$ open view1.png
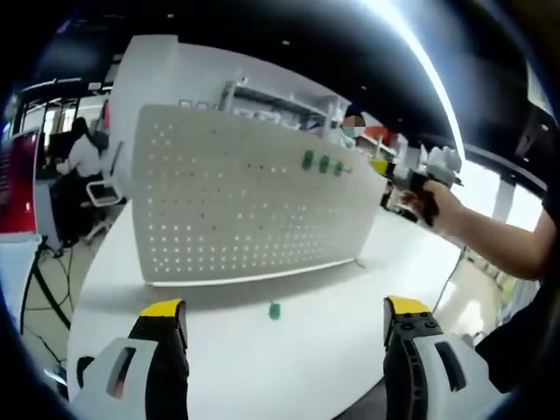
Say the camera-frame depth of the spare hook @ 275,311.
366 mm
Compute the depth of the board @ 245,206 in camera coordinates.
363 mm
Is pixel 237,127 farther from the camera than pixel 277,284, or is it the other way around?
pixel 277,284
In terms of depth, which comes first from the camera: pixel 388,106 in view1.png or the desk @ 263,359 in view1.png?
the desk @ 263,359 in view1.png
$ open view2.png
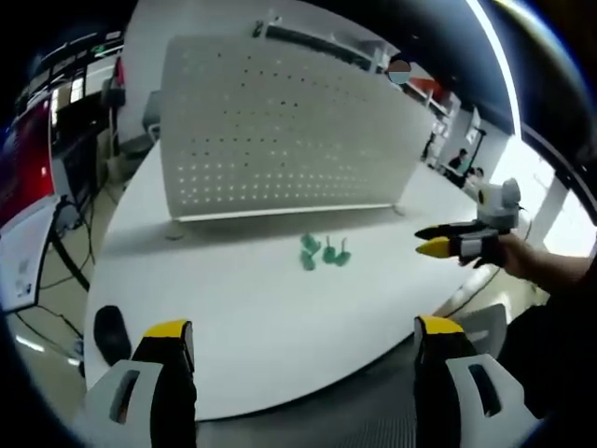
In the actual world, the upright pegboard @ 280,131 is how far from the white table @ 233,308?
319 mm
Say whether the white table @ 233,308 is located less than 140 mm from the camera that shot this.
no
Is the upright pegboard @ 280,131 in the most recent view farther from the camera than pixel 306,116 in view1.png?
no
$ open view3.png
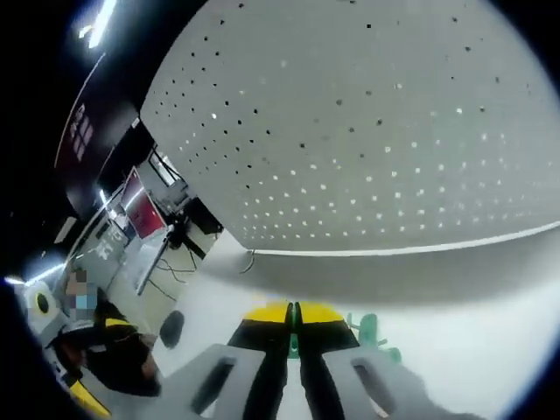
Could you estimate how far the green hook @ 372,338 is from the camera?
159 mm
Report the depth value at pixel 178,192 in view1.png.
288 mm
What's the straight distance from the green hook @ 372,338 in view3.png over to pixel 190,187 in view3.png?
364 mm
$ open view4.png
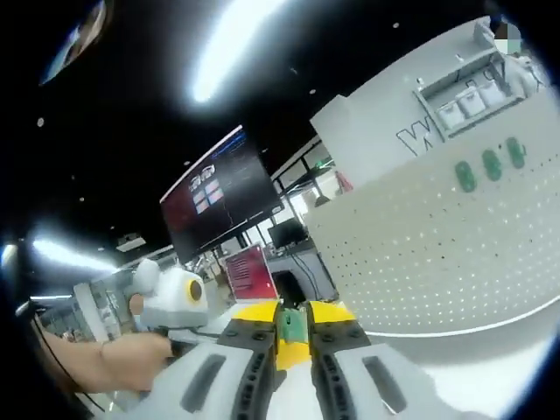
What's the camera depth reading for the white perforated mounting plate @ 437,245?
223 mm
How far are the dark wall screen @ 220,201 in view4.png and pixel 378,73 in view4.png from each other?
2927 mm
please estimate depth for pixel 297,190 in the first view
409 mm
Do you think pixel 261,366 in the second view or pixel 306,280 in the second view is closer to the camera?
pixel 261,366 in the second view
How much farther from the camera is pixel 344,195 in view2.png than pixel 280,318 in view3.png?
453 mm
